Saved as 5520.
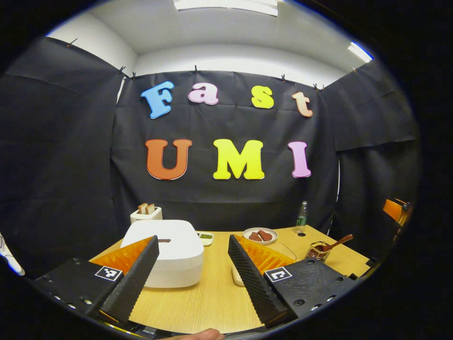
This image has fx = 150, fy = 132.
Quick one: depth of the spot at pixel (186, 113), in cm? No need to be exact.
95 cm
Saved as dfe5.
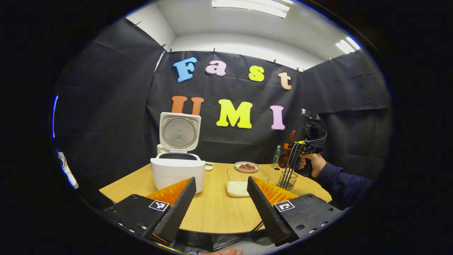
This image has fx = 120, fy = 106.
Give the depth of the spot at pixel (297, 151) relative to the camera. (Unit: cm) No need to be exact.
32 cm
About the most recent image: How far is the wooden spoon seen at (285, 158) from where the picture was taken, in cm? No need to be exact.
43 cm
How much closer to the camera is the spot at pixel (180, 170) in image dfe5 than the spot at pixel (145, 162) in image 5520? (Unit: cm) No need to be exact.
53 cm
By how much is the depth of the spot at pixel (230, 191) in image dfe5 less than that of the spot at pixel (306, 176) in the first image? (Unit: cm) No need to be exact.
57 cm
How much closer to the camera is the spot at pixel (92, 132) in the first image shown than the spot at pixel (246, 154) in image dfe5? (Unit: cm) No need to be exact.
43 cm
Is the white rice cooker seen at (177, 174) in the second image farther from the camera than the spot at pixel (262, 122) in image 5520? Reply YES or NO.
NO
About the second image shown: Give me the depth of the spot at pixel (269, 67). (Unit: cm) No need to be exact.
111 cm
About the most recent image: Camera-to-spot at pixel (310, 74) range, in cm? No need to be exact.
99 cm
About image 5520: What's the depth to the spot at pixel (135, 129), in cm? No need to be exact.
87 cm
